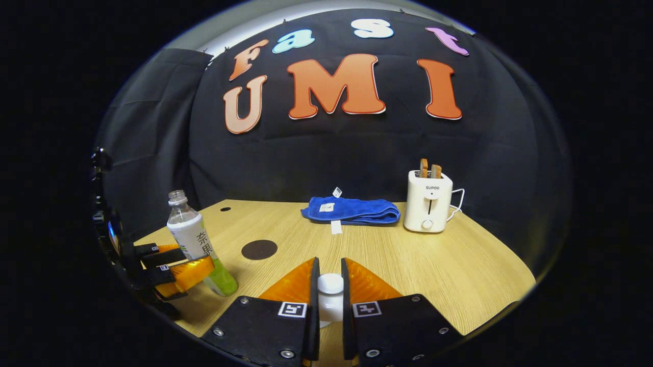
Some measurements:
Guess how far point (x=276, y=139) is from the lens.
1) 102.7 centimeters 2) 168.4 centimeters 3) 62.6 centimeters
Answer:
3
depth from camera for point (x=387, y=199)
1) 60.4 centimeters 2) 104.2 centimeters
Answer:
1
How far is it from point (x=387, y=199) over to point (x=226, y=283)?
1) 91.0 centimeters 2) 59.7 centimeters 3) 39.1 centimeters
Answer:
2
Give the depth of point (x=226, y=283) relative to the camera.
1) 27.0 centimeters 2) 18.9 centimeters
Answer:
2
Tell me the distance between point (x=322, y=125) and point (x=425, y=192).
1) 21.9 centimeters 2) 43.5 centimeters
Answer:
2
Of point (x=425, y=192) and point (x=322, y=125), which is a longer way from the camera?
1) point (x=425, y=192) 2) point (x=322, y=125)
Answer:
2
